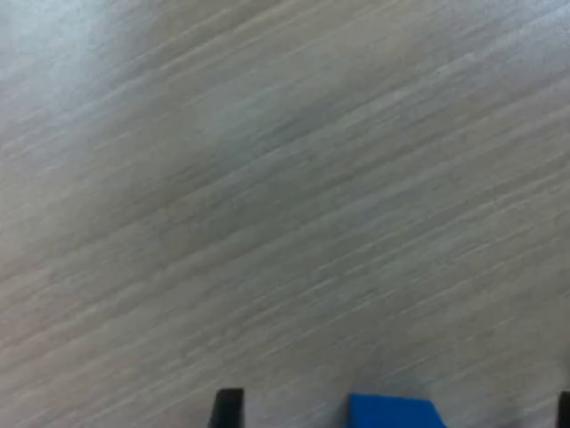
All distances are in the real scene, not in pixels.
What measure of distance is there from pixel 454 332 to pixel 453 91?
72 mm

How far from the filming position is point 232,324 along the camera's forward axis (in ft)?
0.548

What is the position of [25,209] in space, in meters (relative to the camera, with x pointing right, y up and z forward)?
(-0.078, 0.002, 0.166)

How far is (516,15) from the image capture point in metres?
0.157

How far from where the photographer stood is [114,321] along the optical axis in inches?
6.61

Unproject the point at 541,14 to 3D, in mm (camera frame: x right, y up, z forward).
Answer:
(73, 57, 157)

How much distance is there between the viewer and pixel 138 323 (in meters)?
0.168

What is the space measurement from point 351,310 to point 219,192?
2.12 inches

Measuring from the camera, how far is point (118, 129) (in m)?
0.163

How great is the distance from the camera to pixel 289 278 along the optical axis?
165 mm

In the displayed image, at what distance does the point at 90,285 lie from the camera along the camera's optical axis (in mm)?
167

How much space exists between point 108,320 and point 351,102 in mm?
99

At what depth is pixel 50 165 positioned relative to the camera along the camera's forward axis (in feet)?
0.539

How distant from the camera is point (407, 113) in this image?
0.526 feet

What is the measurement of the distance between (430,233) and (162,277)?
0.269 ft

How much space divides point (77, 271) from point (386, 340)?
0.097m

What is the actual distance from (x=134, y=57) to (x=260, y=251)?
0.068 metres

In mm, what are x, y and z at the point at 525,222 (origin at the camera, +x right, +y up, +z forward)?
(71, -2, 162)
